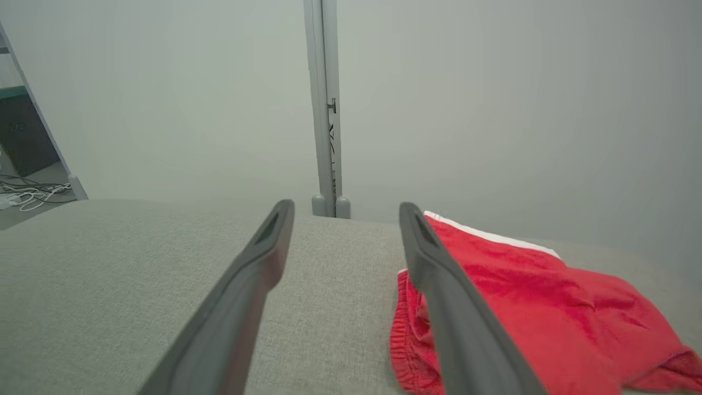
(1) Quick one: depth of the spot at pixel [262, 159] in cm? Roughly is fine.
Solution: 77 cm.
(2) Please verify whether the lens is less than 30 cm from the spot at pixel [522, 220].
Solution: No.
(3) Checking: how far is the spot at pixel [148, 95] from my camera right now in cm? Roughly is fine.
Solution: 76 cm.
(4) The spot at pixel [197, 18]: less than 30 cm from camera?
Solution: No.
